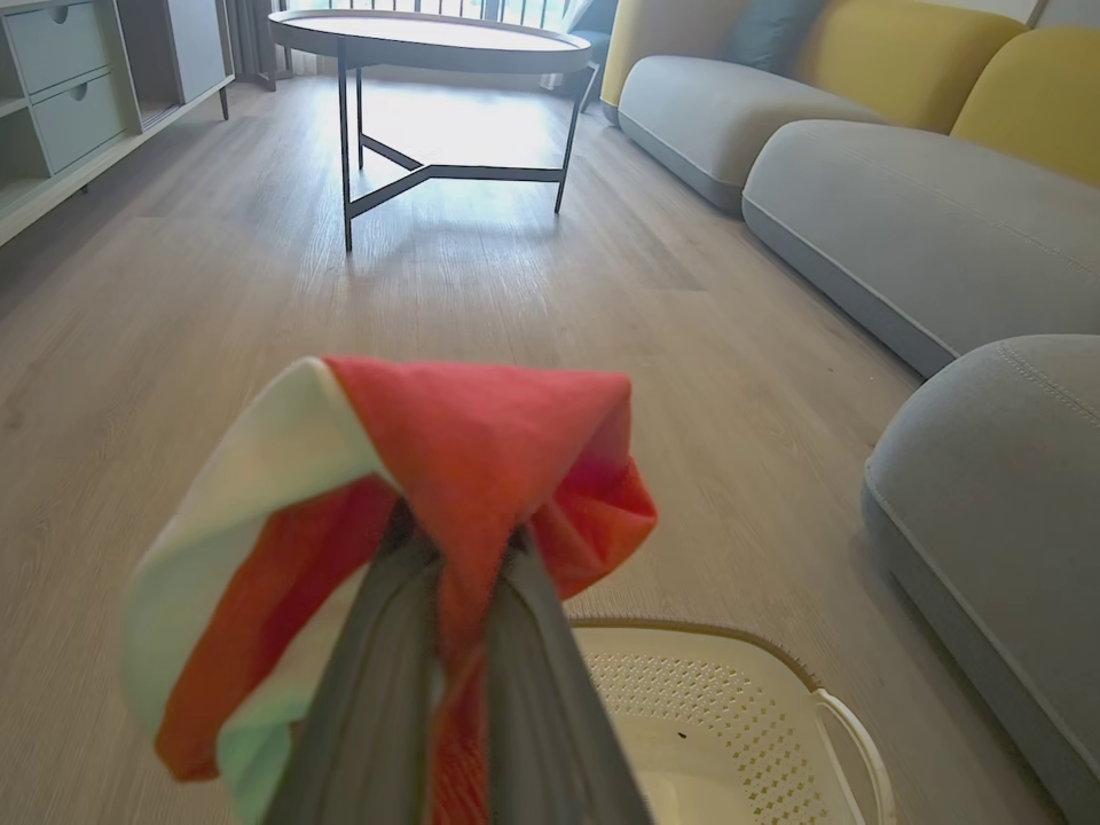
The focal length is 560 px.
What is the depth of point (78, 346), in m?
1.047
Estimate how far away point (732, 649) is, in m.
0.499
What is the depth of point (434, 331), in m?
1.165
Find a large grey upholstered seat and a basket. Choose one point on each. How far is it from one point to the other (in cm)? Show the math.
Large grey upholstered seat: pixel (1040, 462), depth ≈ 50.9 cm
Basket: pixel (720, 706), depth ≈ 53.2 cm
Gap across the image ≈ 38.2 cm
Depth gap = 53.2 - 50.9 = 2.3 cm
Total distance = √(gap across the image² + depth gap²) = √(38.2² + 2.3²) = 38.3 cm
